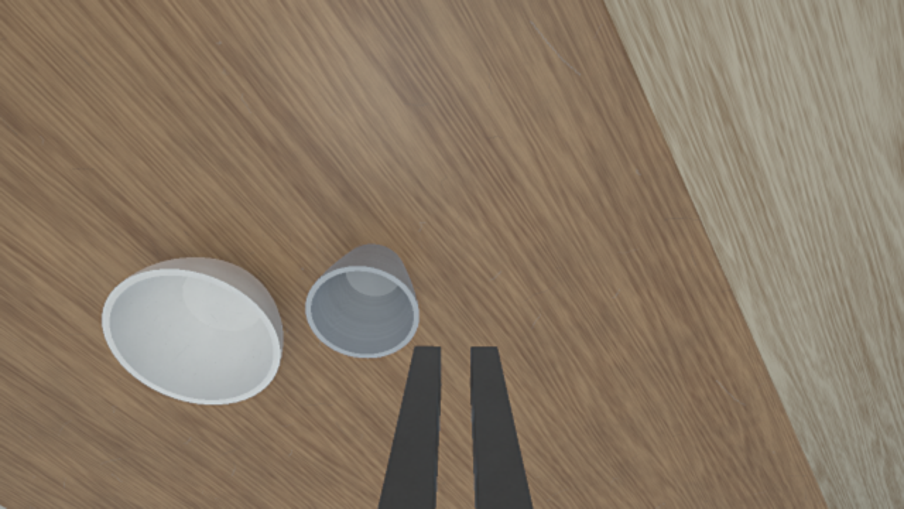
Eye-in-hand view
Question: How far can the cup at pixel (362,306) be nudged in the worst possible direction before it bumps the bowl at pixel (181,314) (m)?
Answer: 0.024 m

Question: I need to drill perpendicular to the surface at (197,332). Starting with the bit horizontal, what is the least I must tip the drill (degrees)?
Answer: 38°

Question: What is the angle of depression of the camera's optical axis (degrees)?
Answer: 60°

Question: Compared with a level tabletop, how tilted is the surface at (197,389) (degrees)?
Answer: 81°

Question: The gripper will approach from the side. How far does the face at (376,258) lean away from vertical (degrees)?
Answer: 14°

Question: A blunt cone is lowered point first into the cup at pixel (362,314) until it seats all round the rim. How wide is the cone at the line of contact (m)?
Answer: 0.065 m

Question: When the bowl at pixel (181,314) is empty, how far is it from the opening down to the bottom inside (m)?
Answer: 0.049 m

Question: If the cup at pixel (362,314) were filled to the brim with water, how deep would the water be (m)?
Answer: 0.049 m

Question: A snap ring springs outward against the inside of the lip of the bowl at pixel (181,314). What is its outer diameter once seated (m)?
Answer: 0.104 m

